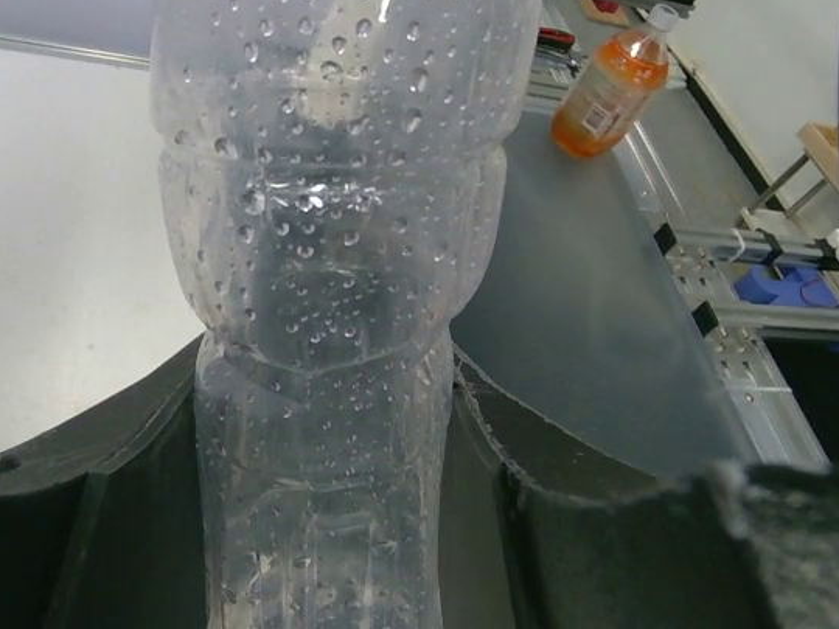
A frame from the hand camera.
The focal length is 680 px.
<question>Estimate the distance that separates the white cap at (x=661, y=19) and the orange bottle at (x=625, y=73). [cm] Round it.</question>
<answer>Best guess: 8cm.</answer>
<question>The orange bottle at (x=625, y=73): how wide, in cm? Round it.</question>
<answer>It's about 9cm across.</answer>
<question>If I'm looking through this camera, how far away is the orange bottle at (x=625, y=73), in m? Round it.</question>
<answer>The orange bottle at (x=625, y=73) sits about 0.79m away.</answer>
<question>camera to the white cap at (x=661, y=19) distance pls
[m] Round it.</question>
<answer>It's 0.79m away.</answer>
